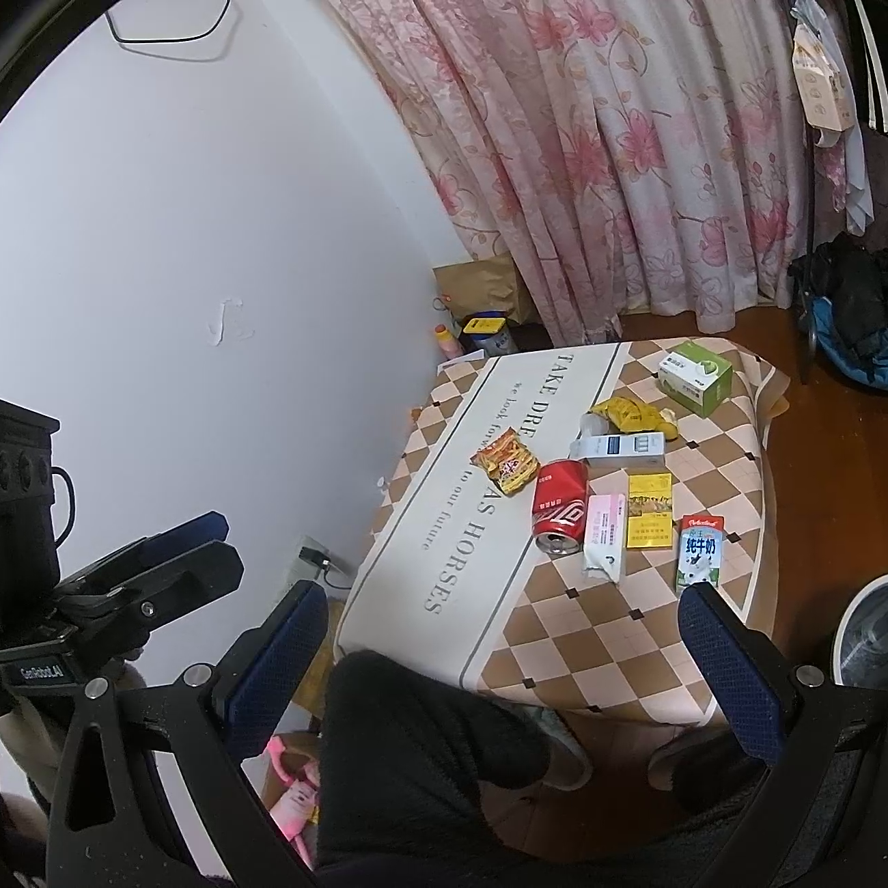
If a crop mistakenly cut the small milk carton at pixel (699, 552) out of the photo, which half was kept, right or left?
left

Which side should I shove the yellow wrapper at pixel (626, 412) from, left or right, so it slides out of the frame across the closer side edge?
left

